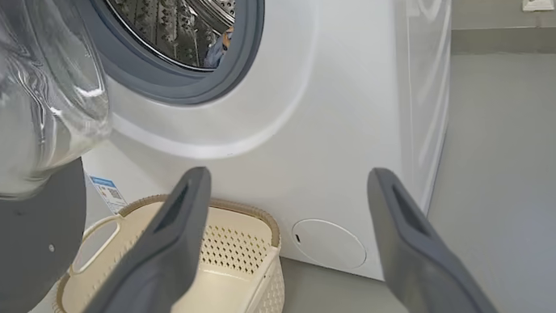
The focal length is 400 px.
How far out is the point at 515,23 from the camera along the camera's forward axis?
0.92 metres

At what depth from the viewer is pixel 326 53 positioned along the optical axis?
1.200 feet

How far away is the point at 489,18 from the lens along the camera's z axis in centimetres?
97.1

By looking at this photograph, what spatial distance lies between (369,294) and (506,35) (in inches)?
29.09

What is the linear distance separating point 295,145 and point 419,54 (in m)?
0.17

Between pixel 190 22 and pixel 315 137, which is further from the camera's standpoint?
pixel 190 22

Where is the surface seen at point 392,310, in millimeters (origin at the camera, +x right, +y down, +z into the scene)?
(152, 203, 543)

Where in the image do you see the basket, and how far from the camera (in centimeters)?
(235, 277), 64.6 centimeters

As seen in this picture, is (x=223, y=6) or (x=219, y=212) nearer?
(x=219, y=212)

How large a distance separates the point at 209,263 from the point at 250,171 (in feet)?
0.70

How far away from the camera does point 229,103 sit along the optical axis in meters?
0.49

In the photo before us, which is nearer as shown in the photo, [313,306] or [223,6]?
[313,306]

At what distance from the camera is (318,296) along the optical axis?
1.918ft

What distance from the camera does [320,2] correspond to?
0.34m

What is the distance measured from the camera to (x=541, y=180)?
659 mm

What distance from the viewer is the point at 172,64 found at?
1.875 ft

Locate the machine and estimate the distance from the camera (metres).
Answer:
(341, 68), 0.367 metres

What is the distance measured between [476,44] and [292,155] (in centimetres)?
74.8

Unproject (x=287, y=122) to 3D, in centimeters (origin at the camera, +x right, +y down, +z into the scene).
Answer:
(1.1, -3.8, 44.1)
